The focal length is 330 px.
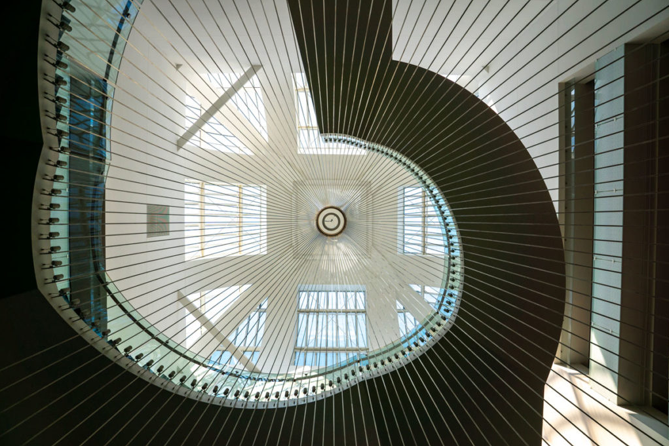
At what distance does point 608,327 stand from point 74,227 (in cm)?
573

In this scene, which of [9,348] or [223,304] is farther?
[223,304]

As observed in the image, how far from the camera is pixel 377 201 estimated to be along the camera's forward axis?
468cm

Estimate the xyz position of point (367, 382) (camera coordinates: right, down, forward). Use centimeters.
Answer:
(30, 148, 303)

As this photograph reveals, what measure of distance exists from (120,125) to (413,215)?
4.42m

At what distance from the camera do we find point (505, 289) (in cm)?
292

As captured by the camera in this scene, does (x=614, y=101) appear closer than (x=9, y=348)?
No

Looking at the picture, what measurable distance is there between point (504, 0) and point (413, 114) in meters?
3.60

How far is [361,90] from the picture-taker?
9.32 ft

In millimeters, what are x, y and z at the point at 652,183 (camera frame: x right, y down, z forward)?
(3573, -442, 3666)

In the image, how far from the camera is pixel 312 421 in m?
2.93

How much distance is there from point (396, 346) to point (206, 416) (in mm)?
1820

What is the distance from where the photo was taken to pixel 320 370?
3.24 m

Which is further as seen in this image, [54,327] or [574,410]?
[574,410]

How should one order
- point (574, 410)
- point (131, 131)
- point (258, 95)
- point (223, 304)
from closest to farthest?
point (574, 410) < point (131, 131) < point (258, 95) < point (223, 304)

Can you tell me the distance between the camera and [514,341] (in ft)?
9.62

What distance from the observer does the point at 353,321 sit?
282 inches

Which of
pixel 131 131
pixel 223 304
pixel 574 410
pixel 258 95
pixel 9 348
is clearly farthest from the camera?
pixel 223 304

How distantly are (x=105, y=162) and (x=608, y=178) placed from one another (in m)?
5.37

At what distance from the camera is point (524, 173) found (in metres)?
2.94

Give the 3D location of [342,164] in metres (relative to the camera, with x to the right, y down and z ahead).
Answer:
(0.17, -1.24, 6.92)

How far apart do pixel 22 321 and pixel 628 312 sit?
224 inches

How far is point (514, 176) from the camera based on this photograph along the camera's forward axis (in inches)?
115
